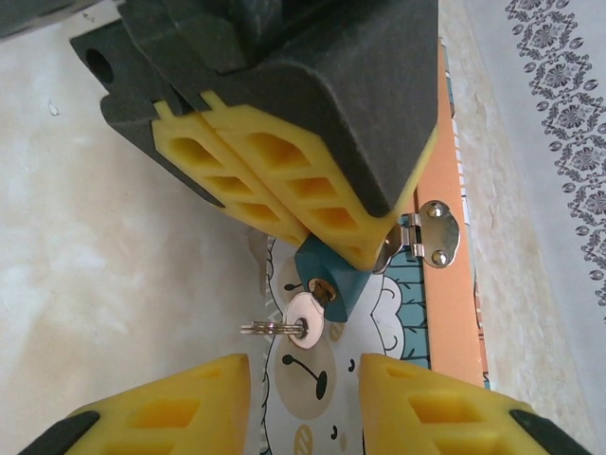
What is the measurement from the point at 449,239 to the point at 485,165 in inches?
14.89

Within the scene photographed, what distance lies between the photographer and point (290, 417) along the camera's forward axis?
0.420 feet

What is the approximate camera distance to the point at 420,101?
75mm

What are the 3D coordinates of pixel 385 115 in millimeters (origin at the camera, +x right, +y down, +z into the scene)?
(14, -19, 62)

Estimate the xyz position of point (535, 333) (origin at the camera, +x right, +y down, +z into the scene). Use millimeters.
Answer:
(265, 116, 421)

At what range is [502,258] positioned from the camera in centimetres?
41.4

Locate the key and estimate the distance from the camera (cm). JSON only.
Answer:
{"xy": [305, 328], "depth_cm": 9.2}

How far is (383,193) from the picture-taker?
0.066 meters

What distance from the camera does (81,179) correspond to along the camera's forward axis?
167 mm

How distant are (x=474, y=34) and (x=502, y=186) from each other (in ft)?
0.840

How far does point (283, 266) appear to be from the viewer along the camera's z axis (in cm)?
14.9

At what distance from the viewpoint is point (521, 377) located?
0.375 m

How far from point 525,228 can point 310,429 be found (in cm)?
46.0

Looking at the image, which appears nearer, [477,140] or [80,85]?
[80,85]

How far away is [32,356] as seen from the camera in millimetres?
141

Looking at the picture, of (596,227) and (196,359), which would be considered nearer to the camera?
(196,359)

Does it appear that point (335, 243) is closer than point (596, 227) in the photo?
Yes

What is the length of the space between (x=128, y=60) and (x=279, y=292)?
0.102 meters

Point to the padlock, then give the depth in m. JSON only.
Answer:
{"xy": [325, 273], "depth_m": 0.096}
